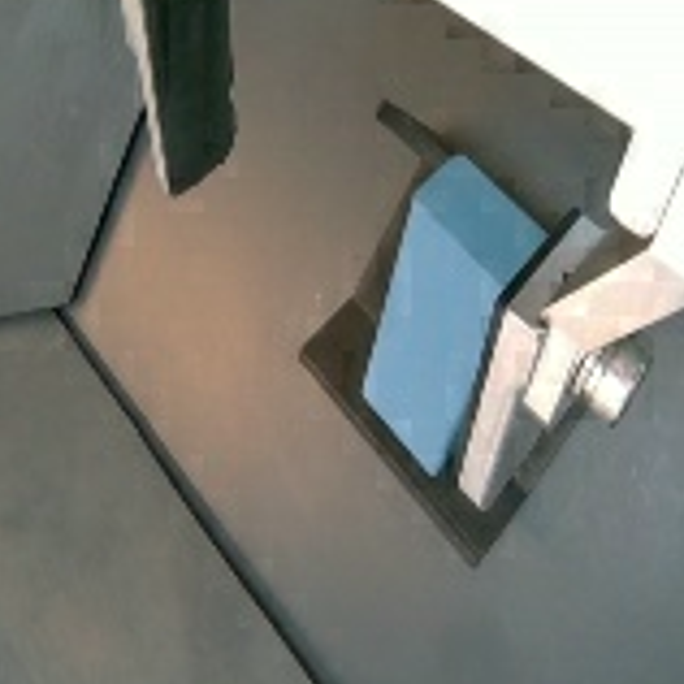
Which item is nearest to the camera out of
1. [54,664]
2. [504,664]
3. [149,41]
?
[149,41]

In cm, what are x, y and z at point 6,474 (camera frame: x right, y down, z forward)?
(-21.9, 6.4, 42.2)

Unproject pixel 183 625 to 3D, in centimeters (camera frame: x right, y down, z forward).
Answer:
(-9.5, 12.8, 39.3)

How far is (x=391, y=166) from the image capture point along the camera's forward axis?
1.198ft

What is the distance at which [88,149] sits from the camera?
43.0cm

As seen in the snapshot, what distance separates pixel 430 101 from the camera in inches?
13.99

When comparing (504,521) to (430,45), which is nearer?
(504,521)

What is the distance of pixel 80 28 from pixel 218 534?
24.7 cm

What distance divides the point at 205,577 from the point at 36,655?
0.345 feet

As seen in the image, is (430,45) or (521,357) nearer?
(521,357)

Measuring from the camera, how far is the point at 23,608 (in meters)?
0.389

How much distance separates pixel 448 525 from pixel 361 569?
0.261ft

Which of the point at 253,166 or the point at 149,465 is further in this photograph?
the point at 149,465

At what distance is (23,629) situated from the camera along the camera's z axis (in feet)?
1.259

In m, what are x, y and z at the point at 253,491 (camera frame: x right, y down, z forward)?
(-0.055, 0.069, 0.411)

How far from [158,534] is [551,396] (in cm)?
34.6

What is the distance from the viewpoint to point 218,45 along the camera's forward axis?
0.148m

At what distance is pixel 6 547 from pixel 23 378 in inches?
3.64

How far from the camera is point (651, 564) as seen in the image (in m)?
0.315

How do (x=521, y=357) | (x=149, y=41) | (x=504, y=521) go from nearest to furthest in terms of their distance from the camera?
1. (x=521, y=357)
2. (x=149, y=41)
3. (x=504, y=521)

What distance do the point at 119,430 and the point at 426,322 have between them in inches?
9.63

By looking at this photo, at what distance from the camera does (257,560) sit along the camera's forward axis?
41.2cm

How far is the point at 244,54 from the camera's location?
0.402 meters
